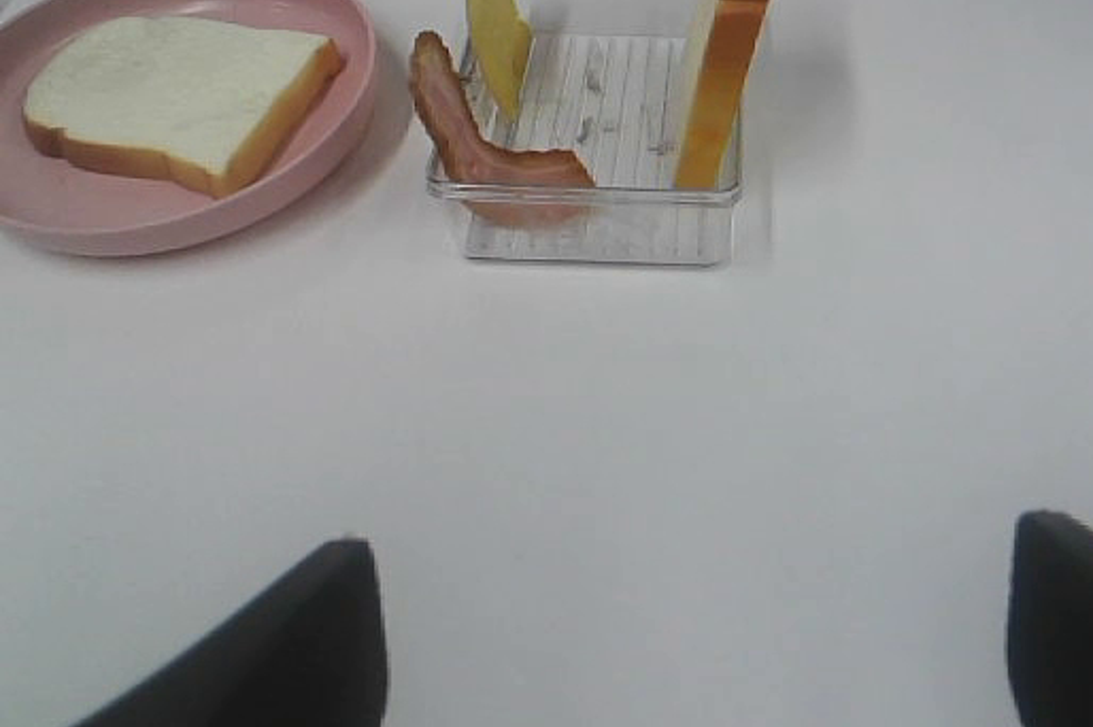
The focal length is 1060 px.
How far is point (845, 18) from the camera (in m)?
0.587
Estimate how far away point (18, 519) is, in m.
0.391
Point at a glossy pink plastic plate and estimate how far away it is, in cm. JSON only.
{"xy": [58, 207], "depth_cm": 49.0}
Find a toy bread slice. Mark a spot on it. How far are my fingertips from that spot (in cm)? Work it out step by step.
Where the fingertips would meet: at (682, 599), depth ≈ 12.0 cm
Toy bread slice: at (186, 100), depth ≈ 50.5 cm
Ahead = object depth - fingertip depth = 50.5 - 12.0 = 38.5 cm
Right of the fingertips ≈ -23.3 cm
Down from the fingertips ≈ -13.6 cm
Total distance = sqrt(ahead^2 + right^2 + down^2) = sqrt(38.5^2 + (-23.3)^2 + (-13.6)^2) = 47.0 cm
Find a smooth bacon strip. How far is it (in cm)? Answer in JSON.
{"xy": [471, 158], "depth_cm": 44.9}
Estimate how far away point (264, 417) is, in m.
0.420
